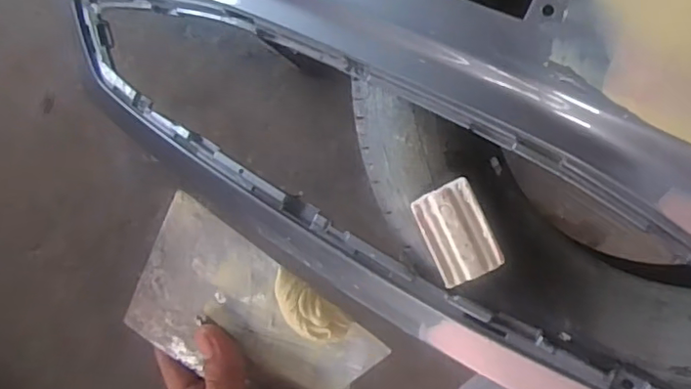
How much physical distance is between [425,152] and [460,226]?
6.2 centimetres

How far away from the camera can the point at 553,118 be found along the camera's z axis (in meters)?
0.38

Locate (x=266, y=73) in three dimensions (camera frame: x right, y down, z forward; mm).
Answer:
(-181, -277, 1352)

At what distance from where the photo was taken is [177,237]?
0.29 m

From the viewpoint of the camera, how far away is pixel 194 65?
139.6cm

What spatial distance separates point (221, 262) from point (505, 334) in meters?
0.25

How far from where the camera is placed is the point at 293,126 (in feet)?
4.54

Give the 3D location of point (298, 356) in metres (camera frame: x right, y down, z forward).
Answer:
(-0.023, 0.080, 0.301)

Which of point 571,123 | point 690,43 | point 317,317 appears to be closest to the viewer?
point 317,317

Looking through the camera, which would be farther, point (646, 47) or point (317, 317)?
point (646, 47)

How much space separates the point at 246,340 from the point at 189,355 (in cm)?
3.6

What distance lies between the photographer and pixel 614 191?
389mm

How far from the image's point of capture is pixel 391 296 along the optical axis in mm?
490

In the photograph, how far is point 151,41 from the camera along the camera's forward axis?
1370 millimetres

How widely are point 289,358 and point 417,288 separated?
0.19 m

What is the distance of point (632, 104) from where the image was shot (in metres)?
0.36

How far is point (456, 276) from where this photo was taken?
1.458 feet

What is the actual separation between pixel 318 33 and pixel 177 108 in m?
0.99

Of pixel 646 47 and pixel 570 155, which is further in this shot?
pixel 570 155

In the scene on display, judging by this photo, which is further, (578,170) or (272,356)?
(578,170)

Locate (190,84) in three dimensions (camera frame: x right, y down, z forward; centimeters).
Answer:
(-36.5, -25.9, 139.4)

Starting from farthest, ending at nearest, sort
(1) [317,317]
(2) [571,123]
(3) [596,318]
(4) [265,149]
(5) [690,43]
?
(4) [265,149] > (3) [596,318] > (2) [571,123] > (5) [690,43] > (1) [317,317]

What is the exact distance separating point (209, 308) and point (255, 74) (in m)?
1.13
